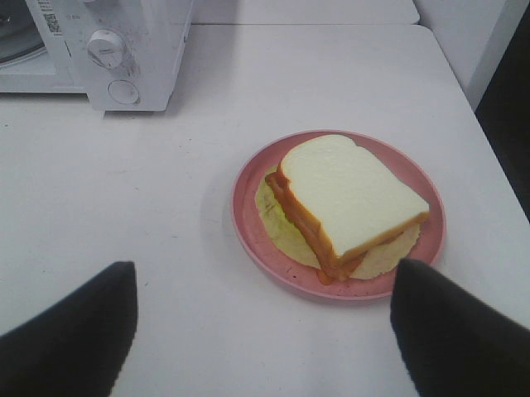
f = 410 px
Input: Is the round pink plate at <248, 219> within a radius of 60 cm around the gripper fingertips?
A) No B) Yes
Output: B
